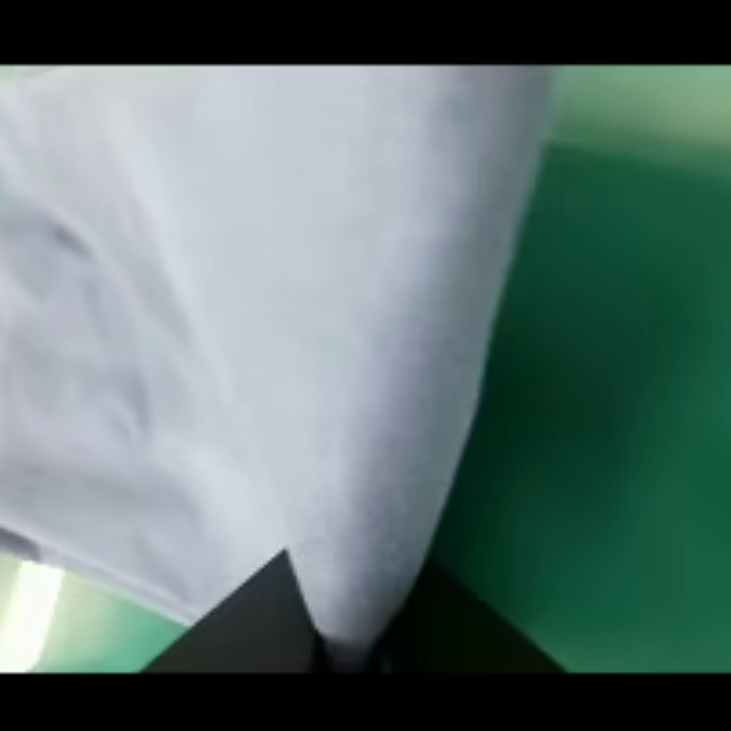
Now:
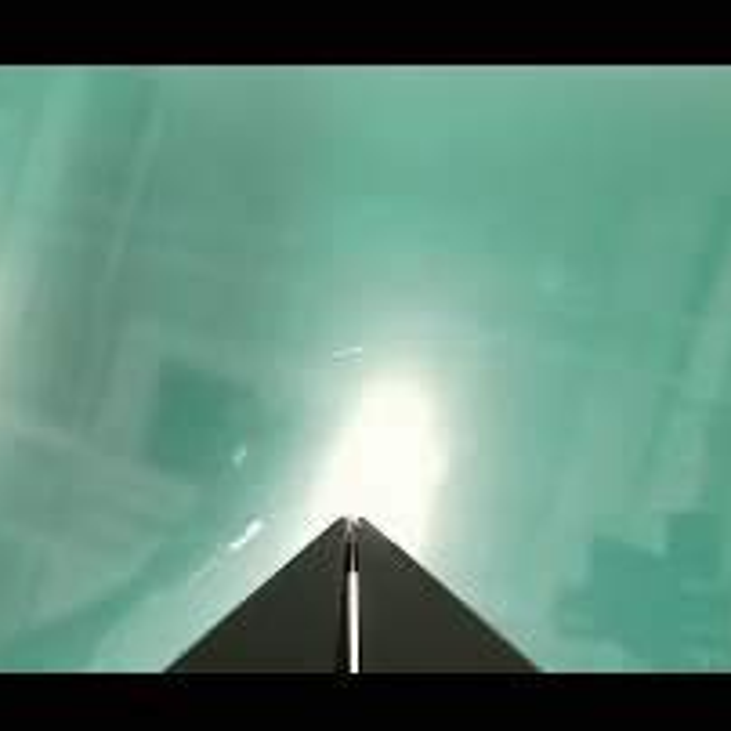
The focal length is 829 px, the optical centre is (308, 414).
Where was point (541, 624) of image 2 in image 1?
out of view
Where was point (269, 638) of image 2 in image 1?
on the gripper
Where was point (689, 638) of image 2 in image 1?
out of view
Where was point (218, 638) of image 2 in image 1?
on the gripper
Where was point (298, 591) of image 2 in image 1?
on the gripper
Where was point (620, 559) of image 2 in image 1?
out of view
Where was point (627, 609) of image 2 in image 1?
out of view
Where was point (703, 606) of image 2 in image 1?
out of view
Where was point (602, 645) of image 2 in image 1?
out of view
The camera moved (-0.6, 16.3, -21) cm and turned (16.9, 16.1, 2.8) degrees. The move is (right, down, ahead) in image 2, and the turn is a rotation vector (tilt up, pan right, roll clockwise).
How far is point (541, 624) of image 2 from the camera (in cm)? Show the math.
Same point in image 1: out of view, so can't triangulate
Depth by eye ≈ 36.2 cm
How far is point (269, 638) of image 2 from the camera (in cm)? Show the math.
Same point in image 1: it moves with the camera, so can't triangulate
Depth by eye ≈ 11.3 cm
